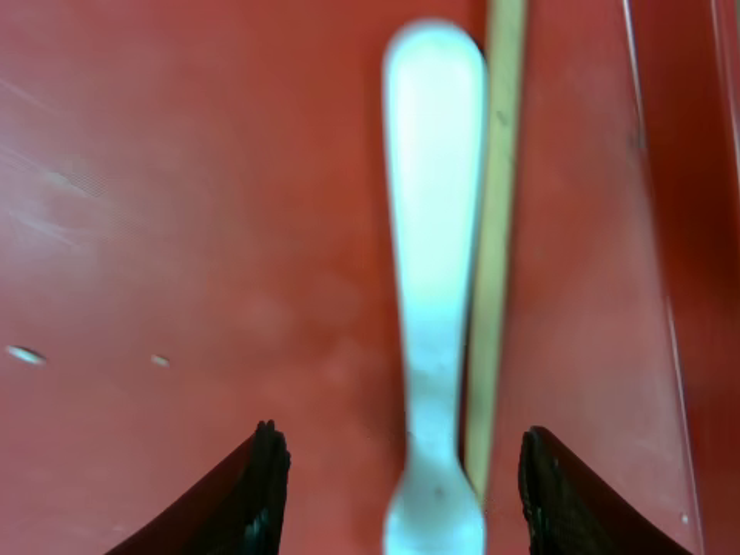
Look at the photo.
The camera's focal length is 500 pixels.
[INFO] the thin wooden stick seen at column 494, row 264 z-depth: 0.119 m
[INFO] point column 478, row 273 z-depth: 0.119 m
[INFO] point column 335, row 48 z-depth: 0.114 m
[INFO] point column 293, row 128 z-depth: 0.117 m
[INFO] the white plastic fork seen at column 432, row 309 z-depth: 0.118 m
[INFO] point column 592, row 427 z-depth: 0.131 m
